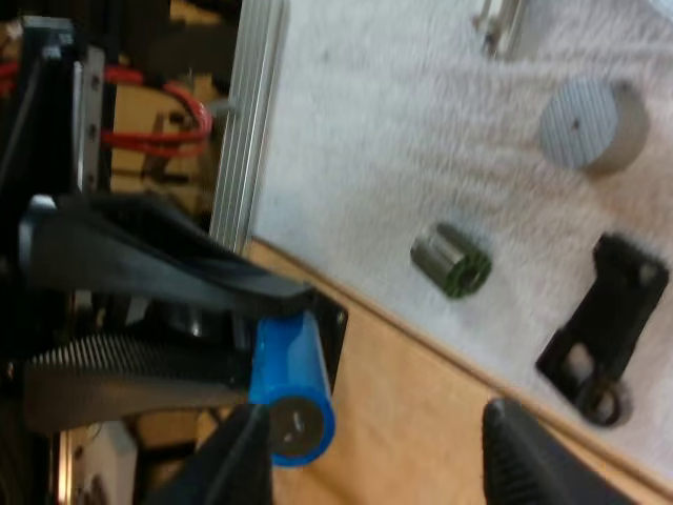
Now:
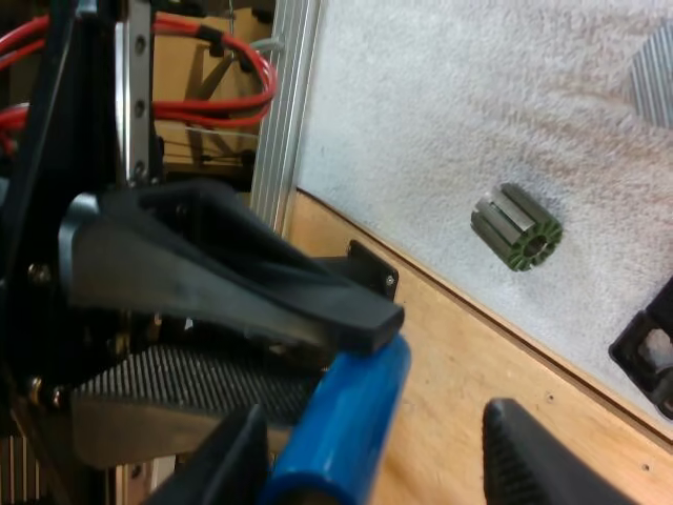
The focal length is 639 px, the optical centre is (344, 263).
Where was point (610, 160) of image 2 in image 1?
[529, 200]
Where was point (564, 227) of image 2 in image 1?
[492, 261]
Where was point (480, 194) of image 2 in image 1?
[419, 233]
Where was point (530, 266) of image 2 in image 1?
[465, 296]
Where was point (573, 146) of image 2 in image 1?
[497, 190]
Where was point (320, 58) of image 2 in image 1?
[272, 117]
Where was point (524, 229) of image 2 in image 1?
[456, 261]
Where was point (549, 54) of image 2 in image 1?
[474, 111]
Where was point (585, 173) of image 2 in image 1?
[508, 212]
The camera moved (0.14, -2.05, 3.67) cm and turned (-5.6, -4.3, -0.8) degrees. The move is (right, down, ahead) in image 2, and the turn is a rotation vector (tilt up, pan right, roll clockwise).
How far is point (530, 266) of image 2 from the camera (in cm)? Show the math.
In image 1: (465, 296)
Lens distortion: small
With the camera's turn undone = (465, 296) rotated by (5.6, 4.3, 0.8) degrees = (515, 236)
Shift in y = 236 − 266 = -30 px
Pixels from centre = 236 − 263 = -27 px
Depth = (focal length × move down − pixels from centre × move ahead) ÷ shift = (639 × (-2.05) − (-27) × 3.67) ÷ (-30) = (-1309.95 − (-99.09)) ÷ (-30) = -1210.86 ÷ (-30) = 40.4 cm
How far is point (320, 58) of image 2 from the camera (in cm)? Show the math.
In image 1: (272, 117)
Lens distortion: small
With the camera's turn undone = (272, 117) rotated by (5.6, 4.3, 0.8) degrees = (321, 50)
Shift in y = 50 − 58 = -8 px, too small to triangulate
Estimated depth ≈ 64.0 cm
